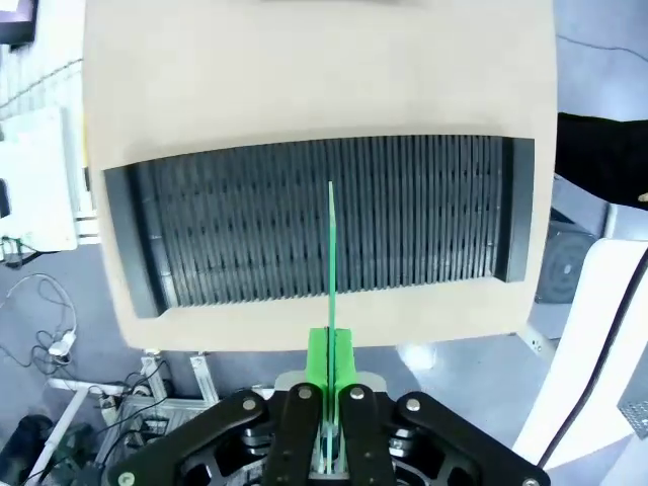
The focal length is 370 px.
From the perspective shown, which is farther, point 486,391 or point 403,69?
point 486,391

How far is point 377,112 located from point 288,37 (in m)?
0.129

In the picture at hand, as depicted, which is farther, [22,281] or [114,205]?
[22,281]

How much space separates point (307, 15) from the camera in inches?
13.16

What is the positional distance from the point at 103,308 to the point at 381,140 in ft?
4.867

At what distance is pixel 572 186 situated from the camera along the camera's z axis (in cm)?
136.9

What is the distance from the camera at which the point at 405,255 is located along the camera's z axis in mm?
416

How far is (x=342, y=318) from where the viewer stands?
46.0 cm

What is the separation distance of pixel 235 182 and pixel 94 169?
184 millimetres

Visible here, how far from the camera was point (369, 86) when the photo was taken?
0.368 metres

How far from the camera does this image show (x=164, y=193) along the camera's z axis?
36.7 cm

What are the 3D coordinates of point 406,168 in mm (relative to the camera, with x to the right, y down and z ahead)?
(90, -92, 380)

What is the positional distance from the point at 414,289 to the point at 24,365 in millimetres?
2135

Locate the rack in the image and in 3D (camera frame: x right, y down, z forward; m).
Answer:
(254, 223), at (-0.076, -0.032, 0.388)

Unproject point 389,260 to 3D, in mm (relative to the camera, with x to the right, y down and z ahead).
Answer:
(76, 9, 418)

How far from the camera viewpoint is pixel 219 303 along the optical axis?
419mm

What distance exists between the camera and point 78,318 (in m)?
1.382

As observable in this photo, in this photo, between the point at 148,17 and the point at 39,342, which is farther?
the point at 39,342
